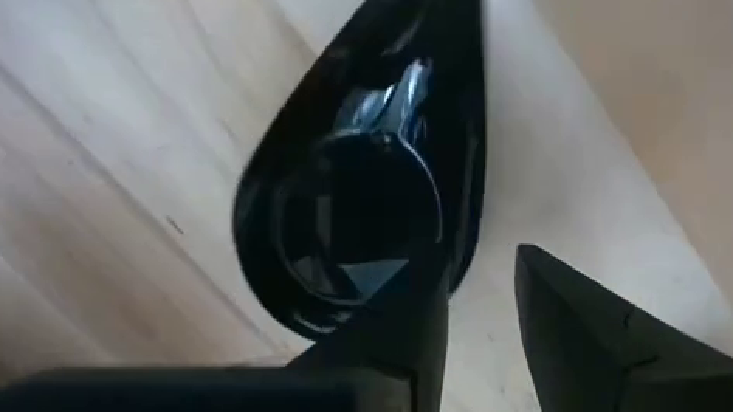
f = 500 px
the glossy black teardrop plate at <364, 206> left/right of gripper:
Left
